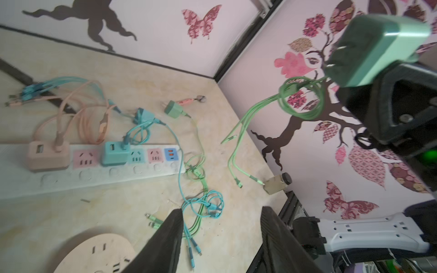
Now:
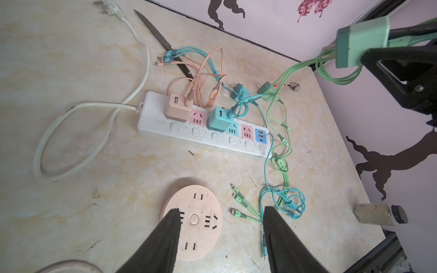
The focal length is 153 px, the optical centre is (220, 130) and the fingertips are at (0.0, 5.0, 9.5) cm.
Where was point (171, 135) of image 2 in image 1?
[44, 191]
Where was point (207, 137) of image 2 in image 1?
[103, 177]
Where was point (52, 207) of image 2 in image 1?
out of view
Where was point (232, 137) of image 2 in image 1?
[137, 166]
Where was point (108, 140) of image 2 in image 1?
out of view
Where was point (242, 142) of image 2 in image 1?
[151, 167]
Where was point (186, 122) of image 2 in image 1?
[68, 168]
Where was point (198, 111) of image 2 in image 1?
[87, 150]
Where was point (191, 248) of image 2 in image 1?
out of view
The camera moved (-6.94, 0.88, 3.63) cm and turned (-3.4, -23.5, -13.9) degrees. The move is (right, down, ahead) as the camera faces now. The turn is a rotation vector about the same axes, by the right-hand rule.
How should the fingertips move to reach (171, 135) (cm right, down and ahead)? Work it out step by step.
Same point in image 1: (44, 191)
Lens distortion: small
Without the rotation = (44, 191) rotated by (3.4, 23.5, 13.9) degrees = (143, 140)
Disparity in x = 143 - 171 = -28 px
Pixels from centre = 143 - 220 = -77 px
Depth = (focal length * move right - pixels from centre * move ahead) / disparity = (153 * (-6.94) - (-77) * 3.63) / (-28) = (-1061.82 - (-279.51)) / (-28) = -782.31 / (-28) = 27.9 cm
Right of the camera ≈ -9.0 cm
Down from the camera ≈ 0.7 cm
From the fingertips = (right, down, depth) - fingertips = (-9.0, 0.7, 27.9) - (0.0, 5.0, 9.5) = (-9.0, -4.3, 18.4) cm
Between the fingers? no
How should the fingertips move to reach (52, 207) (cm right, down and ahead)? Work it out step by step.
Same point in image 1: out of view, so can't triangulate
Depth by eye ≈ 20.1 cm
Right of the camera ≈ -22.1 cm
Down from the camera ≈ 9.4 cm
From the fingertips = (right, down, depth) - fingertips = (-22.1, 9.4, 20.1) - (0.0, 5.0, 9.5) = (-22.1, 4.4, 10.6) cm
Between the fingers? no
